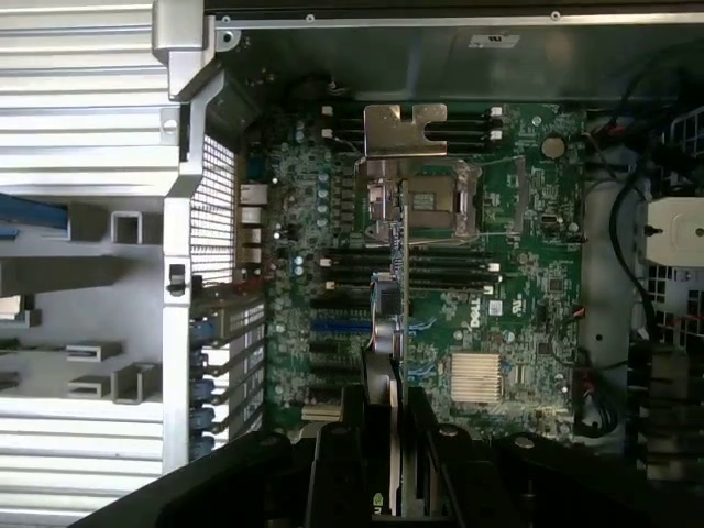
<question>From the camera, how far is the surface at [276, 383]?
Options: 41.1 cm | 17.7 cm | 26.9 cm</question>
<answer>41.1 cm</answer>
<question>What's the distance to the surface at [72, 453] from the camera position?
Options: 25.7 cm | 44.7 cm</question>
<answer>44.7 cm</answer>
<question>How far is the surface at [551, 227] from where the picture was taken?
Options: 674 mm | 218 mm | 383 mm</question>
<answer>383 mm</answer>
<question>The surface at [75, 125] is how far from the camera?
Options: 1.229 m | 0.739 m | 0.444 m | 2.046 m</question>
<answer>0.444 m</answer>
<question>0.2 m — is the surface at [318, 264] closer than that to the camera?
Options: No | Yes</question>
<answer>No</answer>
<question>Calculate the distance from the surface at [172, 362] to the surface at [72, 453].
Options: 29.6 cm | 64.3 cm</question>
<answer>29.6 cm</answer>
